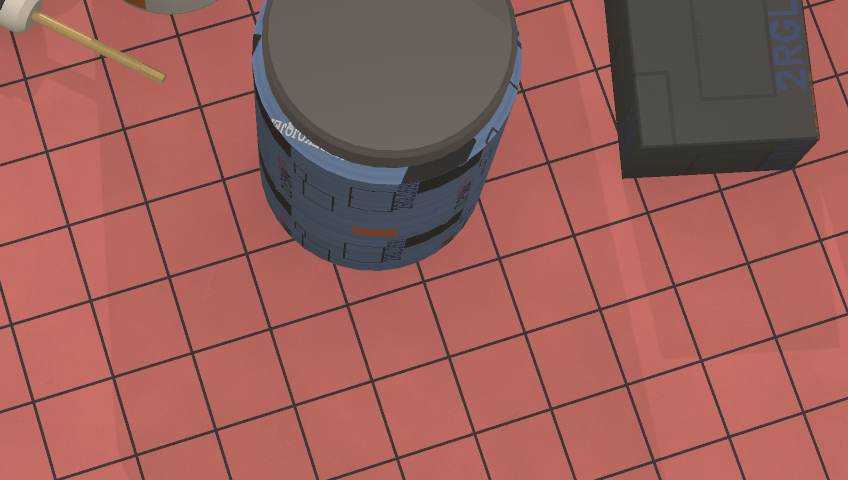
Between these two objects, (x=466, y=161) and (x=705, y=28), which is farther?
(x=705, y=28)

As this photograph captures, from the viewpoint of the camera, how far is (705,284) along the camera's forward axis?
74.6 cm

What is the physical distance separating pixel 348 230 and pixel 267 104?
7.8cm

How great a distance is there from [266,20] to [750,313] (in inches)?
9.81

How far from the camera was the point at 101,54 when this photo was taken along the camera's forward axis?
74.1 centimetres

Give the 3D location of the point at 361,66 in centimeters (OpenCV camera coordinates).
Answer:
(-2.0, -5.5, 59.8)

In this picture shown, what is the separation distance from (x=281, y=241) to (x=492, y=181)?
0.09 meters

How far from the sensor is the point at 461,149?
61.1cm

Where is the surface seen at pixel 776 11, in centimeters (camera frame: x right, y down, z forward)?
(13.5, -8.8, 72.7)

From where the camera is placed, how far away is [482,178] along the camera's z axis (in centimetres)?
67.8

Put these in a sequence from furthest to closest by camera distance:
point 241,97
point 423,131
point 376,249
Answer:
point 241,97
point 376,249
point 423,131

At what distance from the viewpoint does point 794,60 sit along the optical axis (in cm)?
72.3

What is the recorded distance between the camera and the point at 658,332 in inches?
29.14

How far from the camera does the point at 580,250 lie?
2.447 ft

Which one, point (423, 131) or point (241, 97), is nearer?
point (423, 131)

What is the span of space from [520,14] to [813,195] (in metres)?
0.14

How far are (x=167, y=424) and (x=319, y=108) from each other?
18.0 centimetres

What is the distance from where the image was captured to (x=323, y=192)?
638 mm

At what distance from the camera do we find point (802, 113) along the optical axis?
718mm

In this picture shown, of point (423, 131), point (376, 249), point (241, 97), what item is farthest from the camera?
point (241, 97)

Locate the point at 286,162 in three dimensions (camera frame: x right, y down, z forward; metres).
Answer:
(-0.046, -0.026, 0.637)

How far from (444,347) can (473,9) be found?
0.17m
